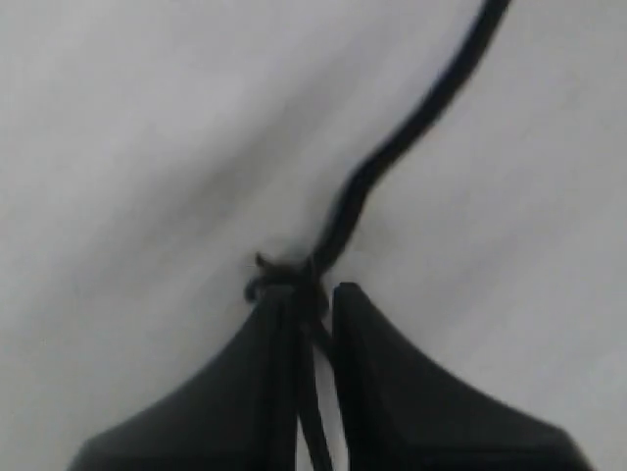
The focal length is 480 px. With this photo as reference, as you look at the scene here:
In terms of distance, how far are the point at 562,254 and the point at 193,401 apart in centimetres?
15.2

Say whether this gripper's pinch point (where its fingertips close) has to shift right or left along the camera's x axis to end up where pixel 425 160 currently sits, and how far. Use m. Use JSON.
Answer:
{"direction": "right", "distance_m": 0.036}

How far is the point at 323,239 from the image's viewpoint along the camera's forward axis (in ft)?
0.54

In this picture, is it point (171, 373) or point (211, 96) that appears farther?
point (171, 373)

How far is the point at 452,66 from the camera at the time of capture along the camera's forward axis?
0.494ft

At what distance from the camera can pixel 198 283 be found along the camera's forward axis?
16.7cm

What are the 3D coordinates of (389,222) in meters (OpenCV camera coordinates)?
(0.027, 0.003, 0.165)

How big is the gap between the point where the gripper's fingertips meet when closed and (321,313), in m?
0.05

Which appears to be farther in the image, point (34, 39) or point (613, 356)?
point (613, 356)

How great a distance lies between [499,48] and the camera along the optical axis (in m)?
0.15

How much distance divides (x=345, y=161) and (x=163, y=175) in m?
0.06

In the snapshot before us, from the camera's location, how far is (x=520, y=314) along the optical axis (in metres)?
0.18

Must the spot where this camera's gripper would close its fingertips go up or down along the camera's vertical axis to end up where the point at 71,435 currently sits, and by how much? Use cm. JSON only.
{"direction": "down", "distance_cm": 5.2}

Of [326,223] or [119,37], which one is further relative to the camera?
[326,223]

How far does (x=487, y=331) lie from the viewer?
7.21 inches

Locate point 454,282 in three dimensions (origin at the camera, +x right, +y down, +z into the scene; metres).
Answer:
(0.052, 0.025, 0.175)

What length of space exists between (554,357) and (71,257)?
0.18 meters

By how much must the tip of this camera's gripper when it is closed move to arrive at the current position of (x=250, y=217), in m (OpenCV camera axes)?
(-0.022, -0.031, 0.042)

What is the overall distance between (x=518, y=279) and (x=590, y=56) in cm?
7.8

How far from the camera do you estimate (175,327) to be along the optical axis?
0.17 meters

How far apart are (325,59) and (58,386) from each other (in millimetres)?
149

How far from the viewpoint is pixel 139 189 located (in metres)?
0.15

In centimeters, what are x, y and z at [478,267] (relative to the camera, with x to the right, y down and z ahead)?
(6.0, 1.9, 17.4)

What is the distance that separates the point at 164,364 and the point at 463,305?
0.368 feet

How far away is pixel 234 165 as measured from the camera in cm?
15.5
